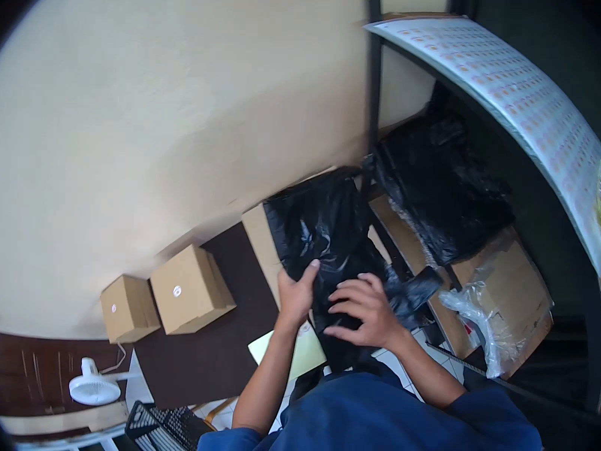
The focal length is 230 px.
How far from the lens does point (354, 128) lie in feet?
2.024

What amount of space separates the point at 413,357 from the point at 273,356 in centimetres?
24.5

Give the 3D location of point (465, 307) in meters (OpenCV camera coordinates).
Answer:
(0.412, 0.197, 0.440)

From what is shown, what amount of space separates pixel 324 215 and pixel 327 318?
190 mm

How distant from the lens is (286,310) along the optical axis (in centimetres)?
35.6

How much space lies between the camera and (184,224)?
64.4 cm

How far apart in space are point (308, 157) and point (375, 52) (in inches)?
14.86

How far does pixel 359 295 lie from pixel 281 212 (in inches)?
7.40

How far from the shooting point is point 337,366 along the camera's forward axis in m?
0.392

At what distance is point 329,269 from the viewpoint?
1.359 ft

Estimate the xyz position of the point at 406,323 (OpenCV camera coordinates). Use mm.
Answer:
(231, 209, 431)

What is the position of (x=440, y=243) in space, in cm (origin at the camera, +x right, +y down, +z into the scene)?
(36.6, 4.2, 52.2)

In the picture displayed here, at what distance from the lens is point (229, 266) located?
77.0 centimetres

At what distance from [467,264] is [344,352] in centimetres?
42.0

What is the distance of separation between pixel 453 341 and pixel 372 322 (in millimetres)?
725

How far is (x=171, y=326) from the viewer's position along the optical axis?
544mm

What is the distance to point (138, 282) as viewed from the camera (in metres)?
0.734

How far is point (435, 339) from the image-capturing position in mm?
982
